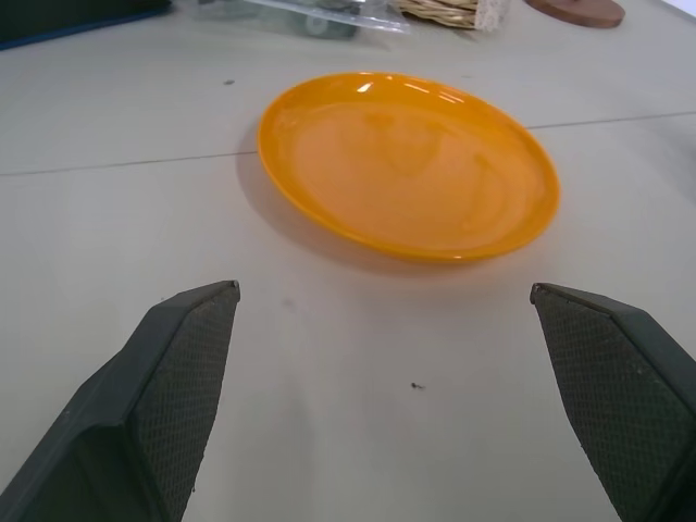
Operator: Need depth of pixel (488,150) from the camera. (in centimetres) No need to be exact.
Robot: about 32 cm
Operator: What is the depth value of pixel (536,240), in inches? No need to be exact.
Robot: about 11 in
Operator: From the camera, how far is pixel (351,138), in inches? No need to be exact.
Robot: about 12 in
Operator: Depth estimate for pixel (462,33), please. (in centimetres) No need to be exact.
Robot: about 49 cm
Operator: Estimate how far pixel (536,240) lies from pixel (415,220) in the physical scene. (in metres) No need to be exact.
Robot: about 0.08 m
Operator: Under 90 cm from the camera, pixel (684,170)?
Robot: yes
